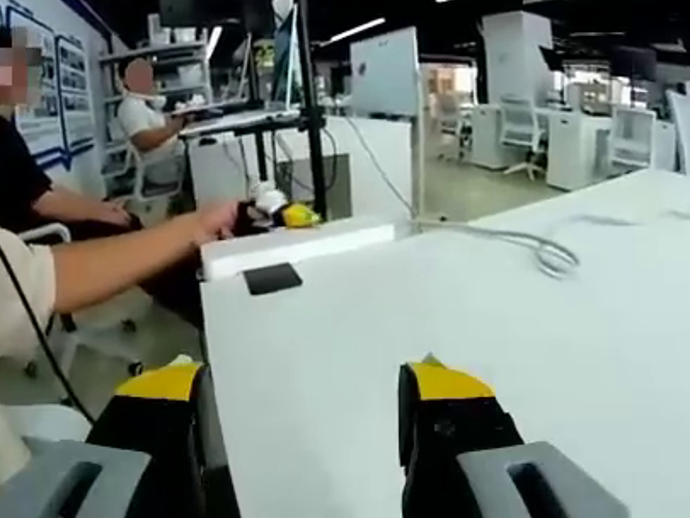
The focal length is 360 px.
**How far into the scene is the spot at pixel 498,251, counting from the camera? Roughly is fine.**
Measured from the camera, the spot at pixel 498,251 is 15 in away.

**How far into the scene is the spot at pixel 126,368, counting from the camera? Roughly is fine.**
Measured from the camera, the spot at pixel 126,368 is 48 in away.

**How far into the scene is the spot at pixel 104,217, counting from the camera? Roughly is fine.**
Measured from the camera, the spot at pixel 104,217 is 40 in away.

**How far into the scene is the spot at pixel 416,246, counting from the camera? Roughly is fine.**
Measured from the camera, the spot at pixel 416,246 is 16 in away.

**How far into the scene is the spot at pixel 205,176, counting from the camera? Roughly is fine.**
Measured from the camera, the spot at pixel 205,176 is 62 in away.

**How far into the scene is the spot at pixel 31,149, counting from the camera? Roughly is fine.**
Measured from the camera, the spot at pixel 31,149 is 68 in away.

